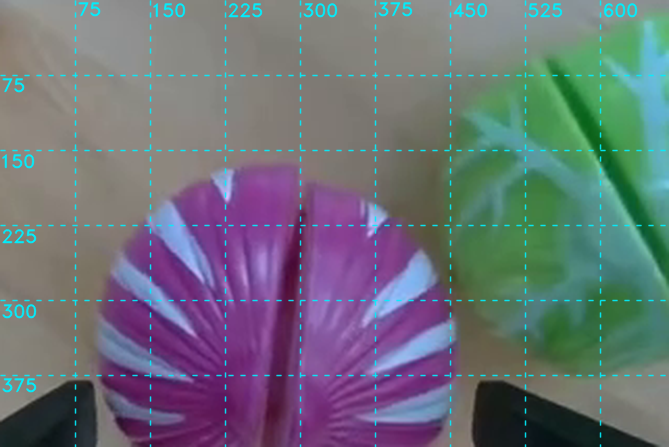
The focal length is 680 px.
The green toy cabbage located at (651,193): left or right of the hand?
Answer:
Right.
